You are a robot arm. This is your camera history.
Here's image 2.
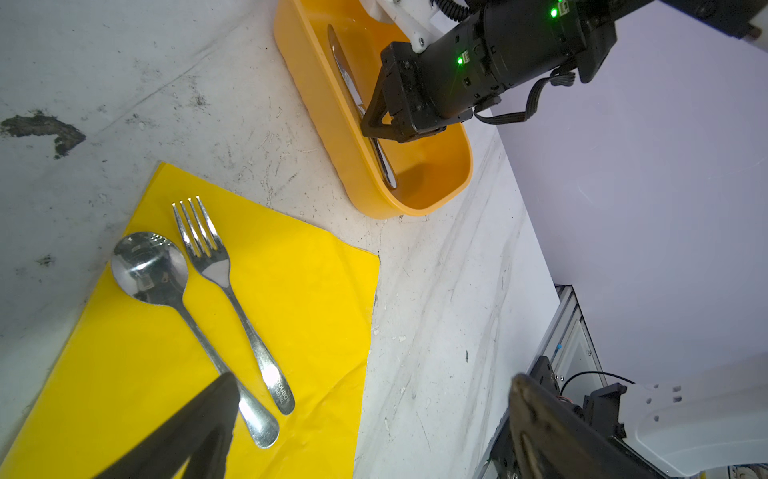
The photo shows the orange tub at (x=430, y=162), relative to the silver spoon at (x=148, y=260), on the right.
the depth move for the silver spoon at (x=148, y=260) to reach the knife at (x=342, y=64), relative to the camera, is farther
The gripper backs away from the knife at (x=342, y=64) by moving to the right.
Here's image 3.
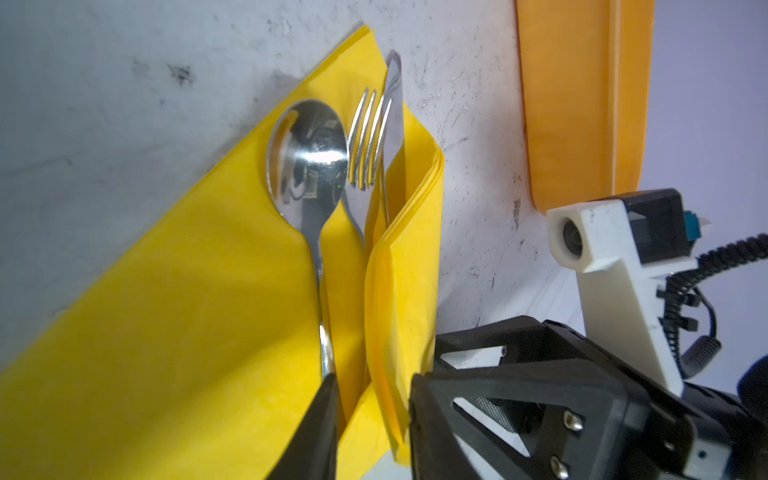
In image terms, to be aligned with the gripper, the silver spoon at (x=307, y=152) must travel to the right.
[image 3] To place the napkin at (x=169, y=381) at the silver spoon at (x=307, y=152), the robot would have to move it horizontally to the right in the image.
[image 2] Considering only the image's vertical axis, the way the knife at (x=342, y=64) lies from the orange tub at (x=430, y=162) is up.
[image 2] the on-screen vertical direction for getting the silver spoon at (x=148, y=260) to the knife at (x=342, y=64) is up
